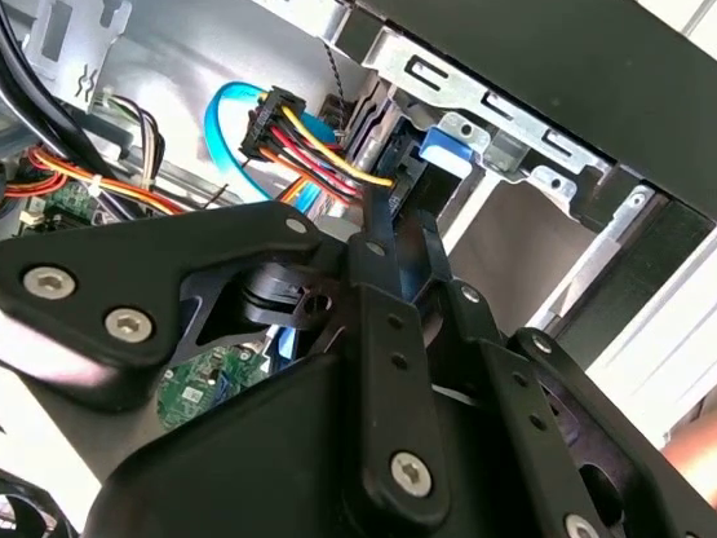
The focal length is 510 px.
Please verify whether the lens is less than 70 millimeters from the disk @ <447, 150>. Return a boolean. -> false
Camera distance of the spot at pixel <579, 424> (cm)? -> 10.2 centimeters
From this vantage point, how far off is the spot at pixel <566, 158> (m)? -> 0.156 meters
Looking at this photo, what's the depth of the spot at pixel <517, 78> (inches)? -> 5.5 inches
